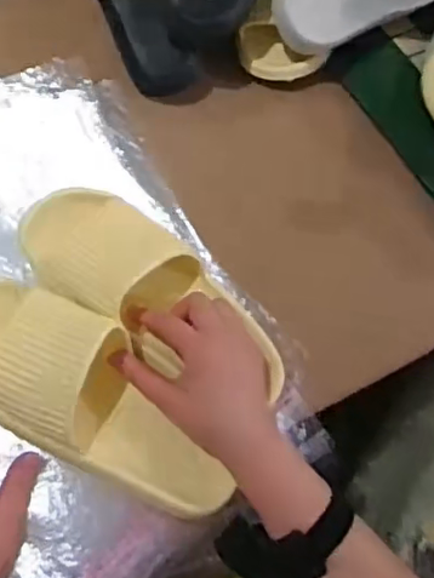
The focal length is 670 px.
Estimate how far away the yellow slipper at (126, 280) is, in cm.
56.8
